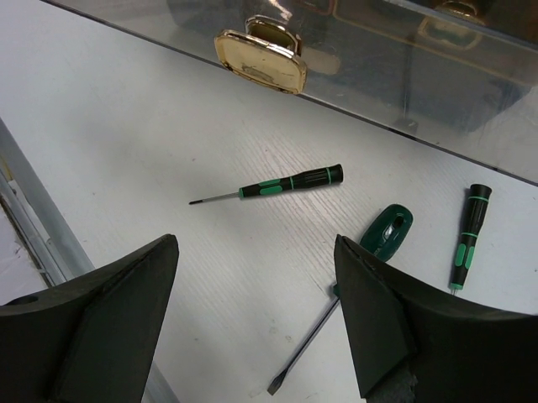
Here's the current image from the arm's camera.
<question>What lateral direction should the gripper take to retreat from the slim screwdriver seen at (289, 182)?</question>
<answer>left</answer>
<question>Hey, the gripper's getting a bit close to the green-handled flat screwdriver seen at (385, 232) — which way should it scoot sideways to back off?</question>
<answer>left</answer>
